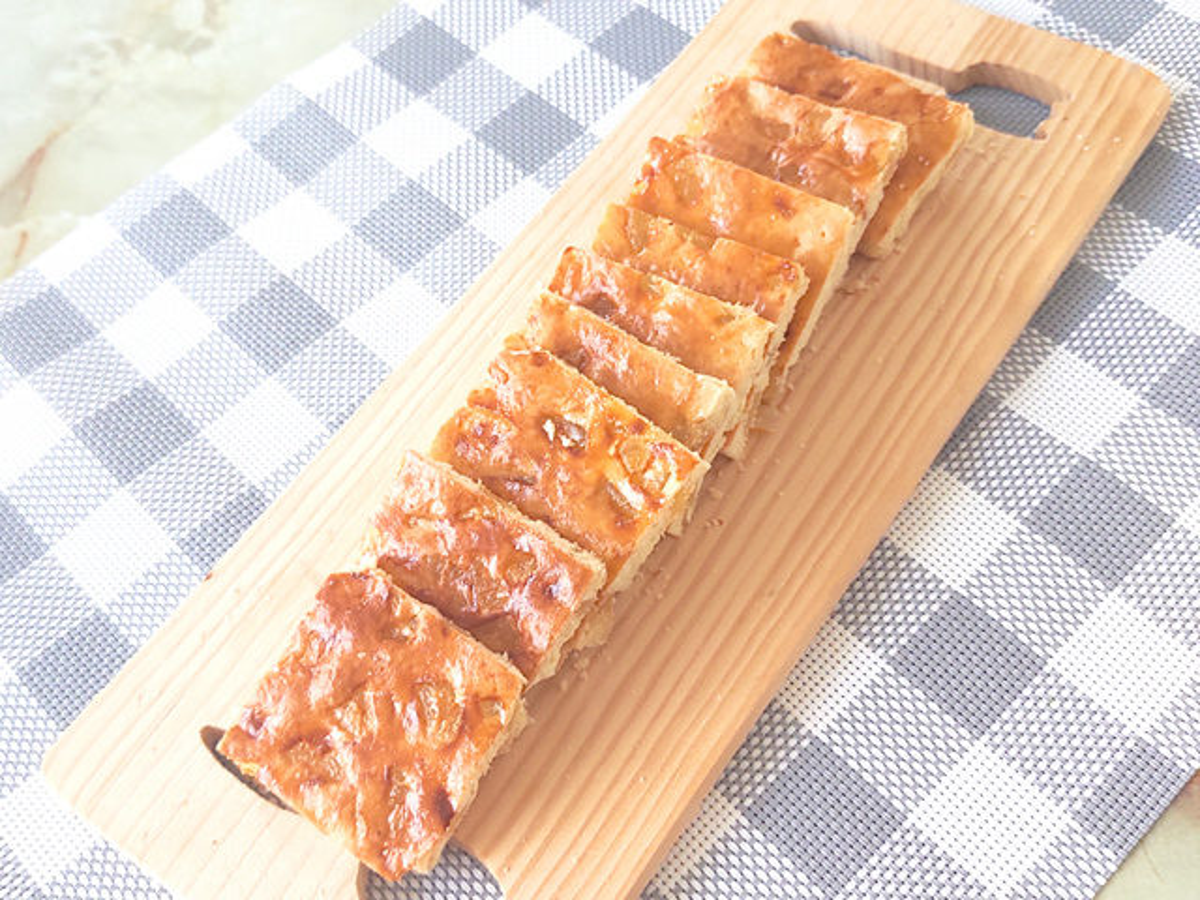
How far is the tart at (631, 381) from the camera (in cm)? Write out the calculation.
Edge pixels: (535, 301), (729, 430)
Physical size ≈ 6.0 cm
Size in the image = √((729 - 535)² + (430 - 301)²) = 233 px
Focal length ≈ 940 px
Distance = focal length × physical size / size in the image = 940 × 6.0 / 233 = 24.2 cm
